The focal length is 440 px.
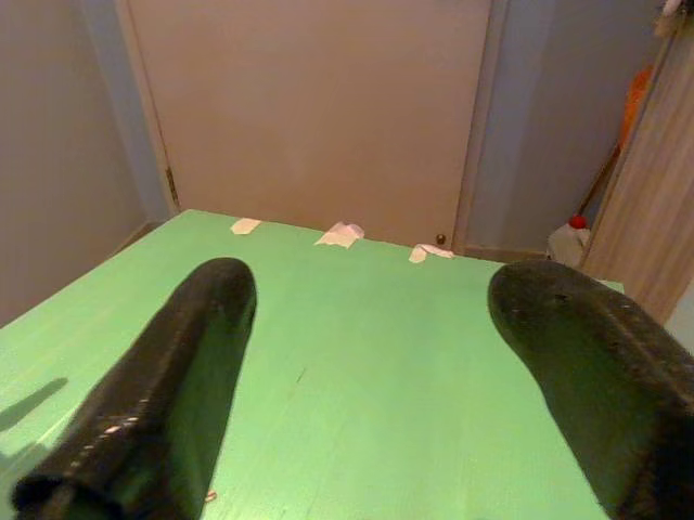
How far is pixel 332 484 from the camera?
0.29 m

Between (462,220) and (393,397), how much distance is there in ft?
2.89

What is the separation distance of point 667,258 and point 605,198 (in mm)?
239

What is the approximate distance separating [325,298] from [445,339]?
0.436 feet

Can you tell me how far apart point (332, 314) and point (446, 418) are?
15.7cm

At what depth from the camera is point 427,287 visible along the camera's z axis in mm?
481

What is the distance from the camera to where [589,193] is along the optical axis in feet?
3.44

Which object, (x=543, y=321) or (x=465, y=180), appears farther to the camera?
(x=465, y=180)

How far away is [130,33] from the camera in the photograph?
1059 millimetres

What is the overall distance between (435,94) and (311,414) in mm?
868

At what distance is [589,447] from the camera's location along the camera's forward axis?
0.07 m

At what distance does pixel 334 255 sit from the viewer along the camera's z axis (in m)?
0.54

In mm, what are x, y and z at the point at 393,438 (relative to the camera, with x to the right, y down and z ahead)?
(34, 132, 320)

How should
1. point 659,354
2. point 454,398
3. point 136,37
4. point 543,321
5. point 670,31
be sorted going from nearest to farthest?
point 659,354, point 543,321, point 454,398, point 670,31, point 136,37

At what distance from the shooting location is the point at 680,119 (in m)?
0.61

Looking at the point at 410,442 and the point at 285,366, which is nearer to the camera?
the point at 410,442

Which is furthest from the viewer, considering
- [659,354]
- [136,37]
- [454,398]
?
[136,37]

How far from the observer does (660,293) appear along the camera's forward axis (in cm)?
62.0

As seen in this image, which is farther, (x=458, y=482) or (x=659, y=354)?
(x=458, y=482)

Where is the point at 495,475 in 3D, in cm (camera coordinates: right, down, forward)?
(10.1, 14.6, 29.4)

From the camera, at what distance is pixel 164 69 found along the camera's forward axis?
1.10 metres

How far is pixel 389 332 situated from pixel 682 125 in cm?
53.8

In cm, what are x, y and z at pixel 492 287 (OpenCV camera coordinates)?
(3.4, 0.7, 9.9)
